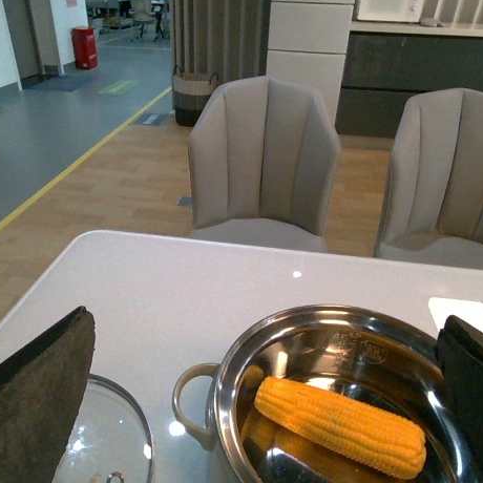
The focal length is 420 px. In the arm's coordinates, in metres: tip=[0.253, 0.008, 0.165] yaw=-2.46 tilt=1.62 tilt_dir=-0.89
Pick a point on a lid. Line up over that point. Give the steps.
Lid: at (106, 441)
Spot straight below the gripper: below the picture
Offset right in the picture ~ -0.129 m
Offset up in the picture ~ 0.225 m
Picture right, in the arm's axes = (cos(yaw), sin(yaw)) = (cos(-2.46), sin(-2.46)) = (-0.777, -0.630)
Picture up, in the arm's axes = (-sin(yaw), cos(yaw)) = (0.630, -0.777)
Move = offset right * picture right + offset up * picture up = -0.129 * (-0.777, -0.630) + 0.225 * (0.630, -0.777) = (0.242, -0.094) m
Goal = tip + move = (0.253, 0.008) + (0.242, -0.094) = (0.495, -0.086) m
Length of the move = sqrt(0.242**2 + (-0.094)**2) = 0.260 m
Lined up to begin with (within 0.02 m)? 0.260 >= 0.02, so no
